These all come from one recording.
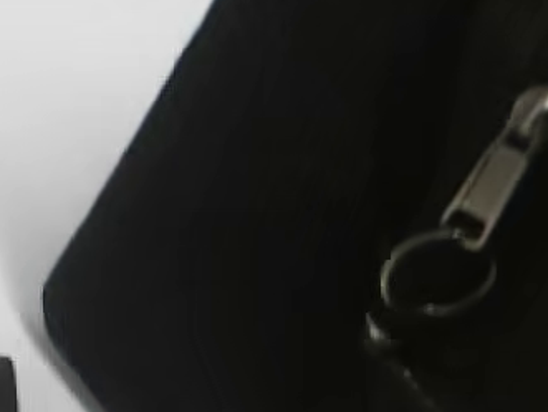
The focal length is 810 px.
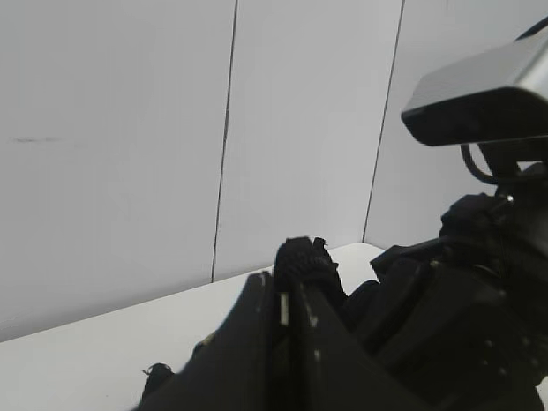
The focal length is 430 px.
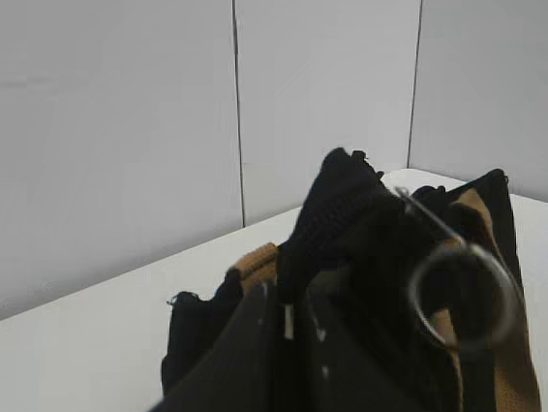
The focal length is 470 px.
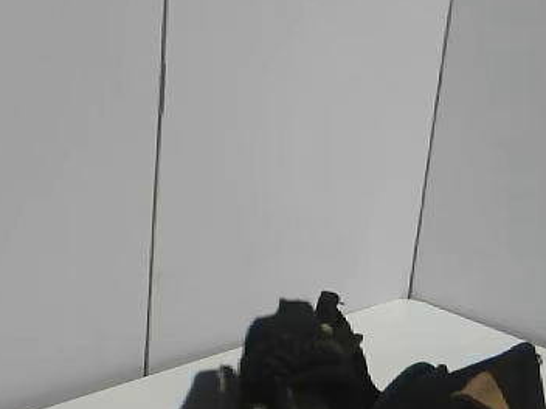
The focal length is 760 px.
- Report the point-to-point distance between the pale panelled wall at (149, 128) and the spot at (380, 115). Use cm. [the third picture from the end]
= 53.5
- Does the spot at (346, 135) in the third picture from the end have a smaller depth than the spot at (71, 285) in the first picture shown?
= no
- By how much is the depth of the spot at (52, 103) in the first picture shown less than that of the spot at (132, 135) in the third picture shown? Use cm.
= 21.7
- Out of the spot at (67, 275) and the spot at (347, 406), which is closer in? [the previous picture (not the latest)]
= spot at (347, 406)
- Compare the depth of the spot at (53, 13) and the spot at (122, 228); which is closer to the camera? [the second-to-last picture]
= spot at (53, 13)
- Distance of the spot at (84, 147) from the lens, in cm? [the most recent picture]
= 58.9
